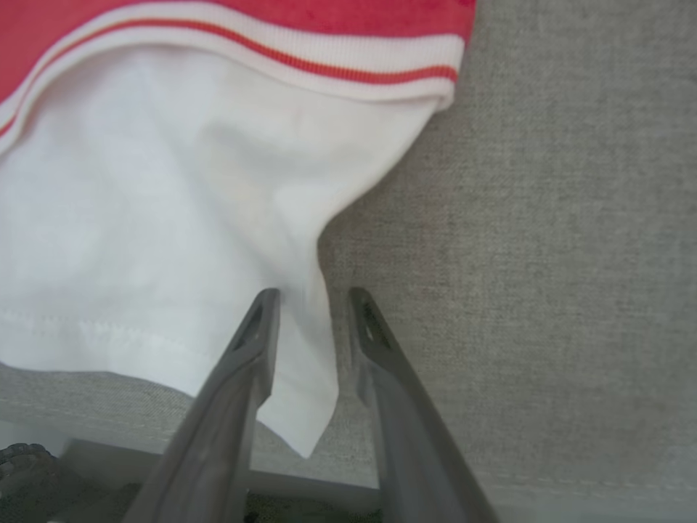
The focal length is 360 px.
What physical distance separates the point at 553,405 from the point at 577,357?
0.053 ft

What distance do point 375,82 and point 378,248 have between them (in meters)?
0.041

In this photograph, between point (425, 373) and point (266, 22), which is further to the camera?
point (425, 373)

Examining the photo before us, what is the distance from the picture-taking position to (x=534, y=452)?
0.109m

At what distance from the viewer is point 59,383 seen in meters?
0.127

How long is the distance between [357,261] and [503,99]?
0.182 ft

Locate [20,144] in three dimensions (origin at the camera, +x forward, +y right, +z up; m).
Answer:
(0.087, -0.088, 0.031)

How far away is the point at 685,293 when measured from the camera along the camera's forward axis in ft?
0.308

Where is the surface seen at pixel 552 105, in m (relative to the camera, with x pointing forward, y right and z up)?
(0.091, 0.051, 0.039)

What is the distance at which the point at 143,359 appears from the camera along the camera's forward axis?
103 millimetres

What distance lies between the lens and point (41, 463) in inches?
15.44

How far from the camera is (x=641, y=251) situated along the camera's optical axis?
0.093 meters

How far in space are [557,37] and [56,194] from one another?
0.137 metres

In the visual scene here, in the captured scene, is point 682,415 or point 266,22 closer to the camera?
point 266,22

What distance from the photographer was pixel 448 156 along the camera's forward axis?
0.094 meters

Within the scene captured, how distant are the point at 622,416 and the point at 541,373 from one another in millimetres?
27

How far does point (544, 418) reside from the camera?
105 millimetres

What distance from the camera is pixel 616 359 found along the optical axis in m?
0.099

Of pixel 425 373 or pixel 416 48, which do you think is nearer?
pixel 416 48

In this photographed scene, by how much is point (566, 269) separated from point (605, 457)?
61mm

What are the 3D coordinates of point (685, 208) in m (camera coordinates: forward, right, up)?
(0.090, 0.083, 0.013)
